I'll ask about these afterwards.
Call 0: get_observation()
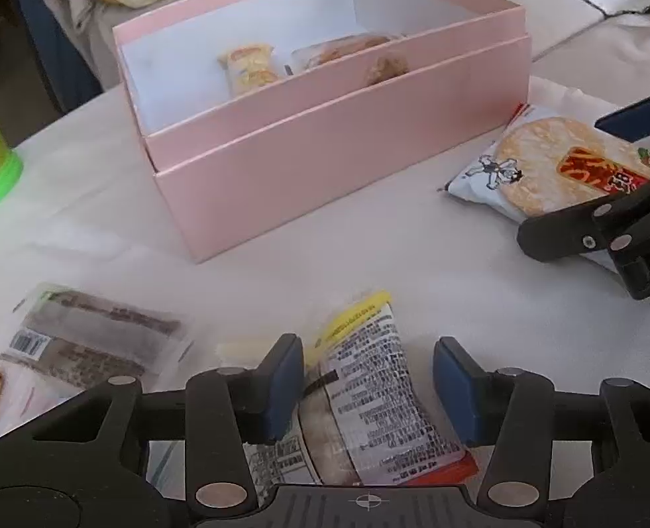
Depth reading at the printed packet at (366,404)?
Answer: 0.151 m.
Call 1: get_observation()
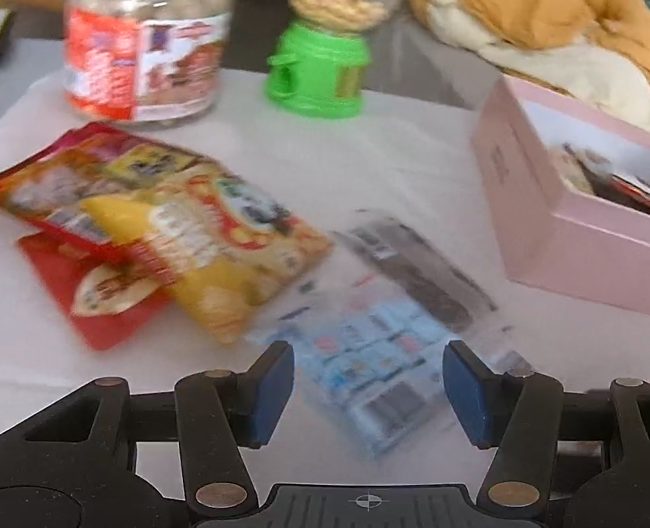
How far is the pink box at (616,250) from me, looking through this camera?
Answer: 0.254 m.
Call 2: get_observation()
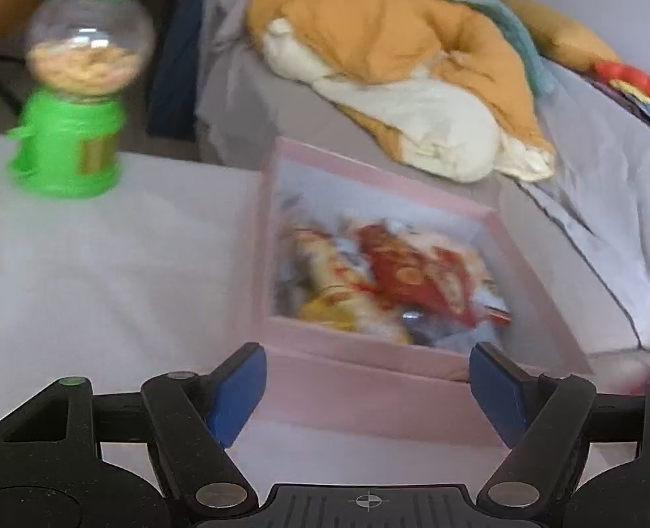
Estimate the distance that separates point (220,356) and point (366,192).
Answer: 0.187 m.
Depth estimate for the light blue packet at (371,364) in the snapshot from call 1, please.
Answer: 0.195 m.
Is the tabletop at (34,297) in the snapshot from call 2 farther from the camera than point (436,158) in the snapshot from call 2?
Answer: No.
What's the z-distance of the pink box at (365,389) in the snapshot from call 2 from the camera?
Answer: 0.225 m.
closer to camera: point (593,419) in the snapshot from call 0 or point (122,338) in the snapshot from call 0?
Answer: Point (593,419) in the snapshot from call 0.
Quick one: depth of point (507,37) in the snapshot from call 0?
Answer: 0.221 m.
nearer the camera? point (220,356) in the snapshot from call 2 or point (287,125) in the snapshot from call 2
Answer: Point (220,356) in the snapshot from call 2.
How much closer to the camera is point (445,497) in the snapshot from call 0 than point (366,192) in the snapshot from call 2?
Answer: 0.325 m.
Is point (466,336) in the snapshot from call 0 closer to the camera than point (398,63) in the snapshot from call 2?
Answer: Yes.
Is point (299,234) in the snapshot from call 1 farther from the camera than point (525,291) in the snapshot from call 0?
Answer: Yes.
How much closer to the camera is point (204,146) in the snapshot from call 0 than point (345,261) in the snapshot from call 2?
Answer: 0.087 m.
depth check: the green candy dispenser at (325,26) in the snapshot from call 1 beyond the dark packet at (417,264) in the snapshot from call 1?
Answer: Yes.
